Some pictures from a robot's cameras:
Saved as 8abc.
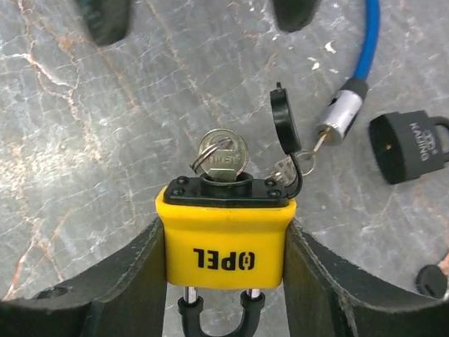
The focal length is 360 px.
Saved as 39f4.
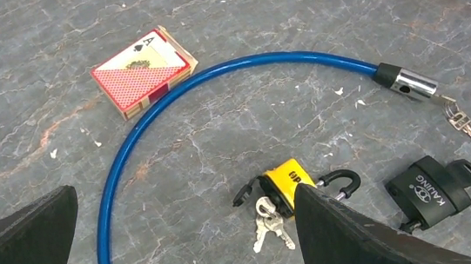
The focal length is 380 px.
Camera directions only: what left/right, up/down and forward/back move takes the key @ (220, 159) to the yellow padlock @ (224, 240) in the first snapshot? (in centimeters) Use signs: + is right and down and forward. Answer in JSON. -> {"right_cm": 0.2, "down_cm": 2.8, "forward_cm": -0.6}
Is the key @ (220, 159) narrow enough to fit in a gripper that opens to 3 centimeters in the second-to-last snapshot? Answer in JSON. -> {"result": true}
